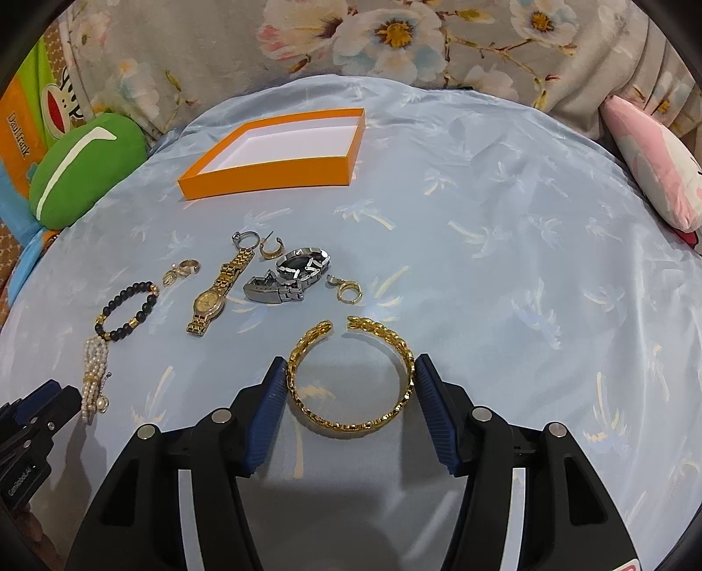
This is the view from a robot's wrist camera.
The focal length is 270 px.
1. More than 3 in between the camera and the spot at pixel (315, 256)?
yes
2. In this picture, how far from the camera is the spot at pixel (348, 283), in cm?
17 cm
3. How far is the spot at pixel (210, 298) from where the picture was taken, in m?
0.16 m
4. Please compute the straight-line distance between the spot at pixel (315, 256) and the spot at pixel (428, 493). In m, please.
0.15 m
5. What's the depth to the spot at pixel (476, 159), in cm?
28 cm
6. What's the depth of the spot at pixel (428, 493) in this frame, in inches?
4 in
